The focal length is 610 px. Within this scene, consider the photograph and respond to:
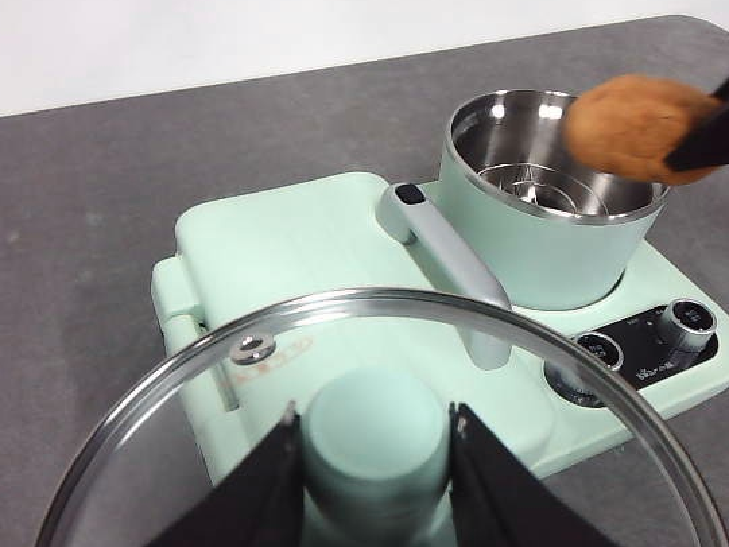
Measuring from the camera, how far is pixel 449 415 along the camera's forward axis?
112 millimetres

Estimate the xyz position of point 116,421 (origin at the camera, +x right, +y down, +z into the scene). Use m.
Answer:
(-0.066, 0.040, 0.166)

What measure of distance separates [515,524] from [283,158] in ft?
1.92

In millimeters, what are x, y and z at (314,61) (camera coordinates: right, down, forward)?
(-61, -263, 764)

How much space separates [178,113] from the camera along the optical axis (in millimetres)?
676

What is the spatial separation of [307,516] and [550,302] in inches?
13.29

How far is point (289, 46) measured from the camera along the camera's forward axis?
73.5cm

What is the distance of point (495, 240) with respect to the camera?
0.40m

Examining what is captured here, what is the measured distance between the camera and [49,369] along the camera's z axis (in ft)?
1.42

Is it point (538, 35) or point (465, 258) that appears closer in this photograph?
point (465, 258)

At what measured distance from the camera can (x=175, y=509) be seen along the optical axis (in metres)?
0.17

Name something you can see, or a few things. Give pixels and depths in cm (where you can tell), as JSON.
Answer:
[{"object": "potato", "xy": [636, 125], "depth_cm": 31.3}, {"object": "steamer", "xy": [549, 206]}]

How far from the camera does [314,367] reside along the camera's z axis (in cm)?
22.1

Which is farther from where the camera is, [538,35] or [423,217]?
[538,35]

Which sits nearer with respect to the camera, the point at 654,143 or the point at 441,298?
the point at 441,298

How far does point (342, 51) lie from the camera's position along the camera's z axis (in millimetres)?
772

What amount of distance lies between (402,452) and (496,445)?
1.8 cm

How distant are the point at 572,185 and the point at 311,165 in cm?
26.2
